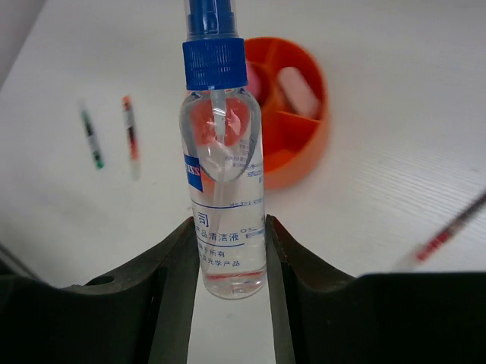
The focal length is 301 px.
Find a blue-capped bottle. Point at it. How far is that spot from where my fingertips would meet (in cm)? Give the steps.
Where the fingertips would meet: pixel (233, 222), depth: about 14.9 cm
Blue-capped bottle: pixel (224, 171), depth: about 11.2 cm
Forward = object depth - fingertip depth = 11.2 - 14.9 = -3.7 cm
Right of the fingertips: about -0.2 cm
Down from the fingertips: about -2.4 cm
Total distance = sqrt(forward^2 + right^2 + down^2) = sqrt((-3.7)^2 + (-0.2)^2 + (-2.4)^2) = 4.4 cm
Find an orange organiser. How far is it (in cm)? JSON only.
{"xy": [308, 162], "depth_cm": 29.0}
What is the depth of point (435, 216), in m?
0.300
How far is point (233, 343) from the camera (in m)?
0.343
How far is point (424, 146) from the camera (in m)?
0.316
